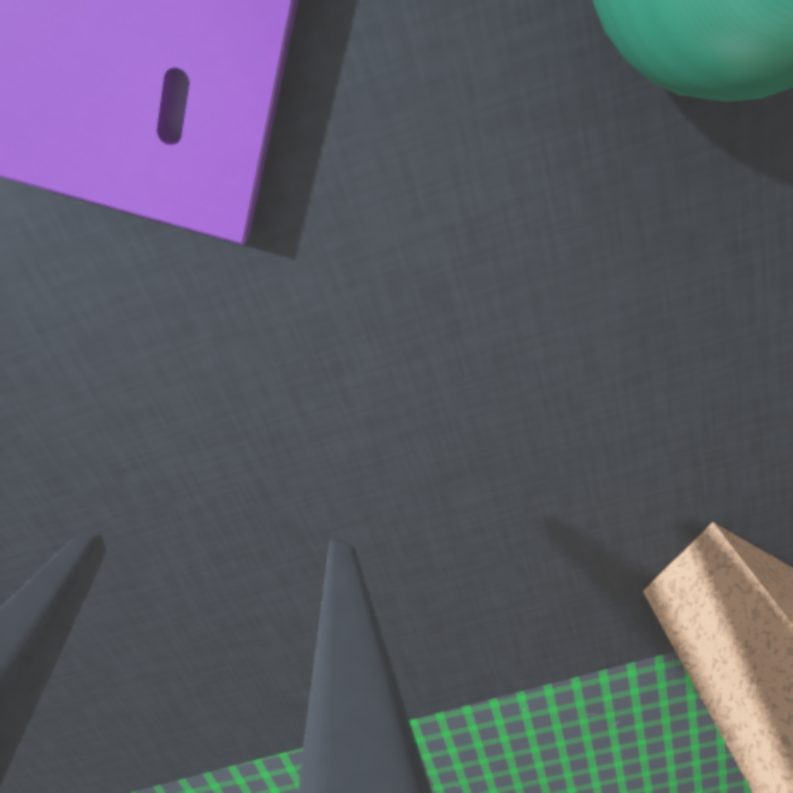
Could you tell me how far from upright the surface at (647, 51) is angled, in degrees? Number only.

13

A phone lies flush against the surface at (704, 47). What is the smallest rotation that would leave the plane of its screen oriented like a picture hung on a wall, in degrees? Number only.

33

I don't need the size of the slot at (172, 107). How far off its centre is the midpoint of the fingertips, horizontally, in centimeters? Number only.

5.3

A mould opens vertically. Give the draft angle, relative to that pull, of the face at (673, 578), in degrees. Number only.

0

